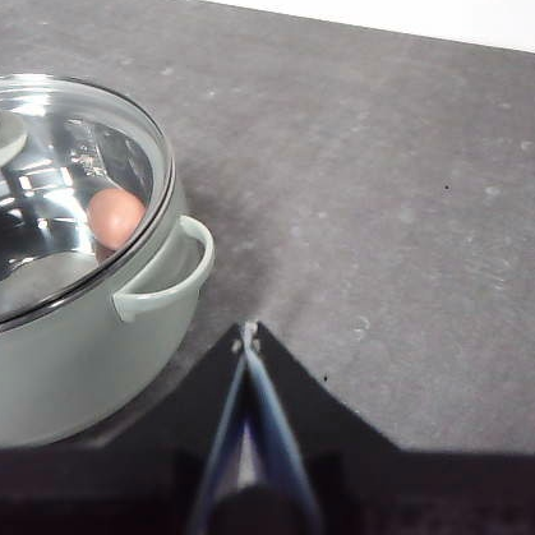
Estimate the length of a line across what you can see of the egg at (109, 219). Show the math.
Actual span ≈ 4.2 cm
Edges: (97, 238), (128, 191)
Span in pixels = √((128 − 97)² + (238 − 191)²) = 56 px
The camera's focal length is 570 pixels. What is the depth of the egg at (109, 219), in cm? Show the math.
Depth = focal length × actual span ÷ span in pixels = 570 × 4.2 ÷ 56 = 42.8 cm
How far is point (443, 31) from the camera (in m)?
0.746
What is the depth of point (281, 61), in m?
0.723
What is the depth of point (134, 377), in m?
0.366
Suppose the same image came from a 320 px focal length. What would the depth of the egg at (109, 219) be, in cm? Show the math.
Depth = focal length × actual span ÷ span in pixels = 320 × 4.2 ÷ 56 = 24.0 cm
